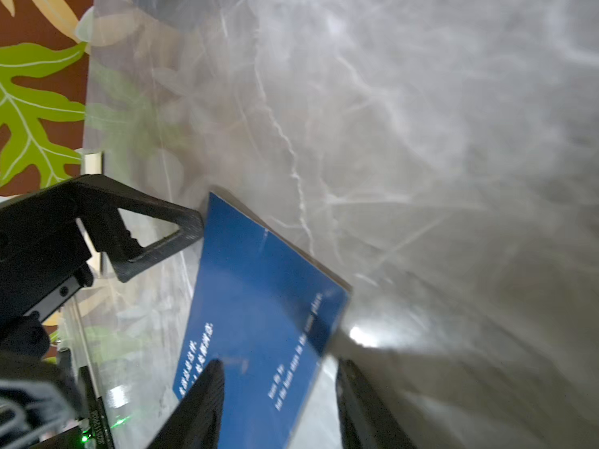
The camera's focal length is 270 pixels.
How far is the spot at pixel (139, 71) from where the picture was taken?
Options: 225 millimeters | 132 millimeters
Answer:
225 millimeters
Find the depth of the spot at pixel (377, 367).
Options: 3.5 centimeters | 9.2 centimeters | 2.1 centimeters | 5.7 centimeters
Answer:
9.2 centimeters
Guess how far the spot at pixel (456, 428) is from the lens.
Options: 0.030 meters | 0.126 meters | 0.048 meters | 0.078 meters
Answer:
0.078 meters
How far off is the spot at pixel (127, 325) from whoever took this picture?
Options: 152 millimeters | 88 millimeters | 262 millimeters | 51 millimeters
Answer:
262 millimeters
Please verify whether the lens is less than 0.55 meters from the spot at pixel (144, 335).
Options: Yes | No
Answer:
Yes
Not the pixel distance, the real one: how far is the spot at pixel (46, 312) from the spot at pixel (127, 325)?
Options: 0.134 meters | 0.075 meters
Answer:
0.134 meters
